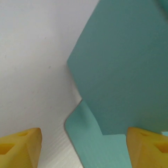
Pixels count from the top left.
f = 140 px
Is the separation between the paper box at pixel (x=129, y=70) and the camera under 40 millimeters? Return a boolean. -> False
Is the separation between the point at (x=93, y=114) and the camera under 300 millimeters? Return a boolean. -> True
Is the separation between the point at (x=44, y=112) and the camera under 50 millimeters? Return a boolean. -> False
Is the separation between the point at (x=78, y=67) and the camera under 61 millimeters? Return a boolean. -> False
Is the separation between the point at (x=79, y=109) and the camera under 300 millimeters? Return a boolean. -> True
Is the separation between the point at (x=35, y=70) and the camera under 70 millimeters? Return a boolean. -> False
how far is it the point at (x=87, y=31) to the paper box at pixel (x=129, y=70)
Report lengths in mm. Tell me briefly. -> Approximately 42 millimeters.
